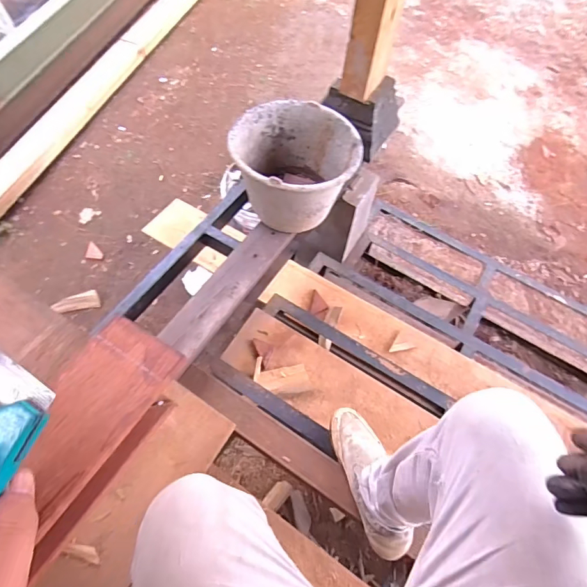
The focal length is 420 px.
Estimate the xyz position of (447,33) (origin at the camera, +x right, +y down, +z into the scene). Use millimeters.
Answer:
(872, -1468, 2357)

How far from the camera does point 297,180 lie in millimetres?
1077

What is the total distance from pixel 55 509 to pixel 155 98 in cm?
220.9

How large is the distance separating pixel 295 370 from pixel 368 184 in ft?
2.15

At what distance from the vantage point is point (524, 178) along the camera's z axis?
2.01 meters

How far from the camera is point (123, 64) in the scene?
6.836 ft

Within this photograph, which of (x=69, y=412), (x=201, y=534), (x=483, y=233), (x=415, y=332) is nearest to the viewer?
(x=69, y=412)

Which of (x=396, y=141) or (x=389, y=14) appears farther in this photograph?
(x=396, y=141)

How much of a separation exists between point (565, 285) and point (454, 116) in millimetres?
999

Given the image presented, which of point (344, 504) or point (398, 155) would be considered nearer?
point (344, 504)

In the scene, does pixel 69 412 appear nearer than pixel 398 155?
Yes

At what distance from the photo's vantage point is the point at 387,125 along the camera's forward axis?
112.1cm

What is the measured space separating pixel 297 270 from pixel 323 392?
1.453 feet

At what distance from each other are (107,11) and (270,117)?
5.815 ft

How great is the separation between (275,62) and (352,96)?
145.5cm

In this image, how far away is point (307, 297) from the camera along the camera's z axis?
4.413 feet

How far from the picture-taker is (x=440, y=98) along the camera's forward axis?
2187 millimetres

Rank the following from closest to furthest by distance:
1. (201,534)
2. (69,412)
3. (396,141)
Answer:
1. (69,412)
2. (201,534)
3. (396,141)

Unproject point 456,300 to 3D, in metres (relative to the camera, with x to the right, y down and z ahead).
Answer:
(0.655, 0.027, 1.681)

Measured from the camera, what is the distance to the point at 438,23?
2.39 metres

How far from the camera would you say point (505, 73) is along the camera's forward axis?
2248mm

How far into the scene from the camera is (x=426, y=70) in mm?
2266

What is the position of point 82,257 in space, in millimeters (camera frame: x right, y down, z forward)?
(-870, -149, 1719)
